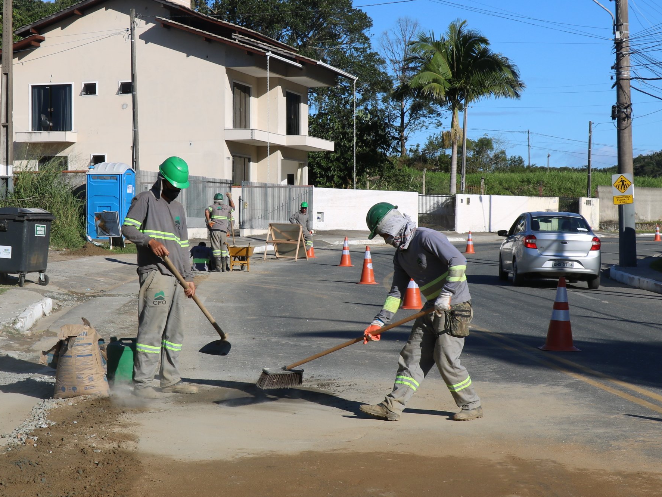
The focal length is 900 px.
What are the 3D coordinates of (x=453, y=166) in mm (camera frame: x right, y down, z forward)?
(6694, -4499, 50196)

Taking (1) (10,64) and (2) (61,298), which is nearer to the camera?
(2) (61,298)

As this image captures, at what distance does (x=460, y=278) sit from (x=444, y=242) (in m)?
0.33

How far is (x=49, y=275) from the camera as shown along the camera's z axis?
17.5m

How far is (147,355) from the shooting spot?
732 centimetres

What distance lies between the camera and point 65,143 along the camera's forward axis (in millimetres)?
37233

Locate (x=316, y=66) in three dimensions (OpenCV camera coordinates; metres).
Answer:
(-0.66, -8.05, 40.05)

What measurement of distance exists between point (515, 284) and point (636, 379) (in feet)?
34.3

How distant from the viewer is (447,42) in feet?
156

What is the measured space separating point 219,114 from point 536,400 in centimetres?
2979

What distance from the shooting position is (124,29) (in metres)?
36.4

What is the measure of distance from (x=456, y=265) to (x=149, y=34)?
105ft

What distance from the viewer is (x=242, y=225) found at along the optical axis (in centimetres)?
3646

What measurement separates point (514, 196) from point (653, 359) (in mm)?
47174

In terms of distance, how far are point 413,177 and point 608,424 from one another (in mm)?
50933

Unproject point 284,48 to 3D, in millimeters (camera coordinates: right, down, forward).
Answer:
(-2004, -8587, 38744)

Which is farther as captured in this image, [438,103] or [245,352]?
[438,103]

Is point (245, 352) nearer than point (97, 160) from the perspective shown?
Yes

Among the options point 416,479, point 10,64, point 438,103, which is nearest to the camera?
point 416,479

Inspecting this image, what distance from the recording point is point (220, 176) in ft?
119

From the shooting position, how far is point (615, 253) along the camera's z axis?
3516 cm

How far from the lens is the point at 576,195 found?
6475 centimetres

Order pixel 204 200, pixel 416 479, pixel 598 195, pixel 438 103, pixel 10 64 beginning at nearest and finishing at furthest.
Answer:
pixel 416 479, pixel 10 64, pixel 204 200, pixel 438 103, pixel 598 195
